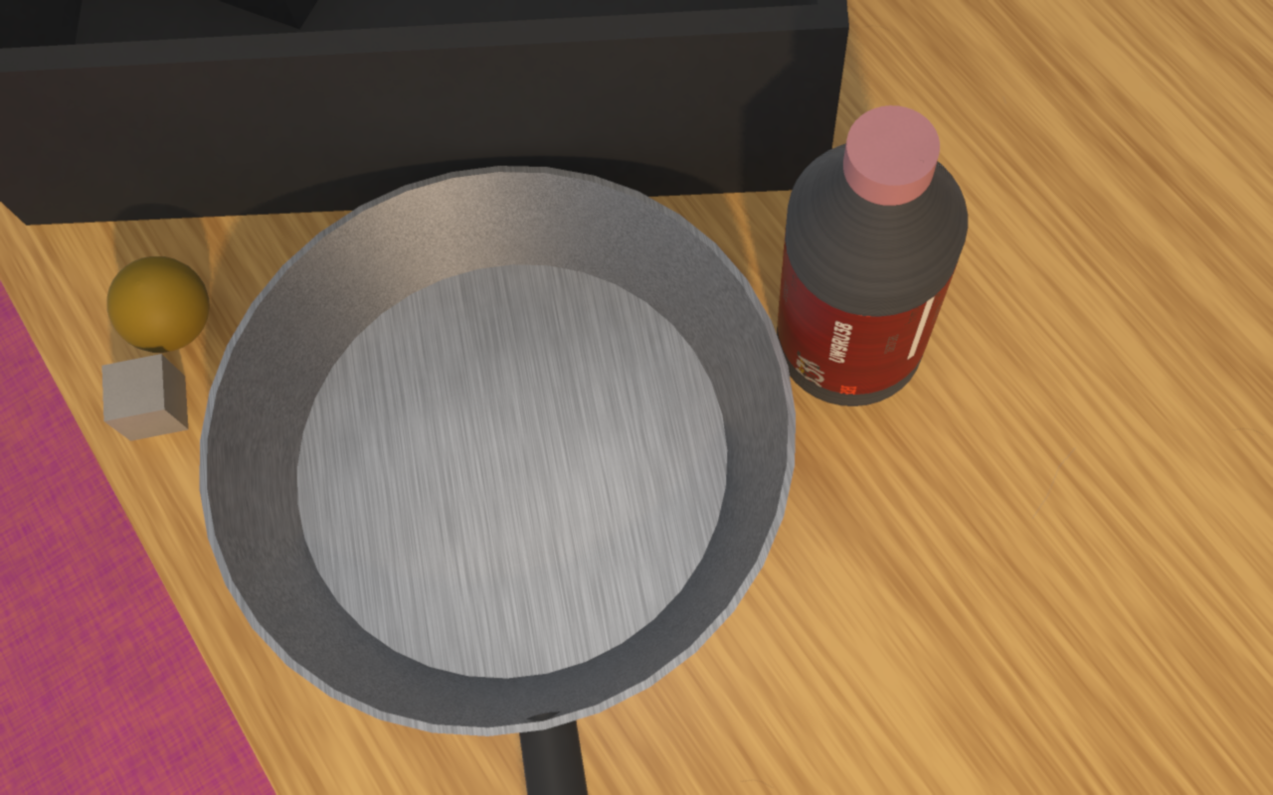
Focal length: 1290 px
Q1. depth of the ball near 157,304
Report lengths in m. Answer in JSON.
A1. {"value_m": 0.550}

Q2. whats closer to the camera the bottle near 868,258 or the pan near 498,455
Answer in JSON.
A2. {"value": "bottle"}

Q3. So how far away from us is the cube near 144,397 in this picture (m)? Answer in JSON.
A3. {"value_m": 0.549}

